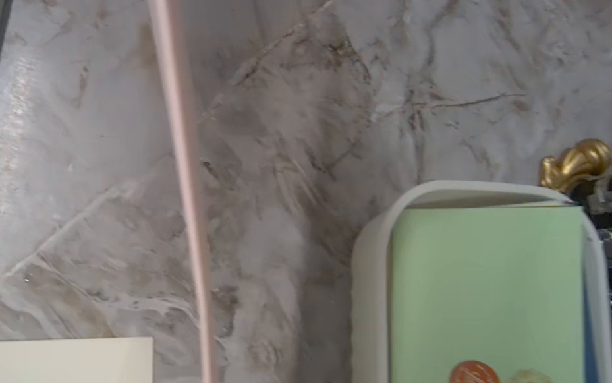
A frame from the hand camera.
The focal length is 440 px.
The 3D distance between the spot at (x=481, y=117) and the spot at (x=576, y=285) comes to 14.9 centimetres.
In camera coordinates, the spot at (x=502, y=139) has a depth of 40.8 centimetres.
The camera sees the spot at (x=481, y=117) at a depth of 40.4 centimetres.
The actual distance between the spot at (x=464, y=103) and the spot at (x=595, y=16) is close to 15.7 centimetres.
In camera coordinates, the spot at (x=522, y=256) has a depth of 31.4 centimetres.
From the viewpoint of this photo, the spot at (x=576, y=285) is 30.6 centimetres away.
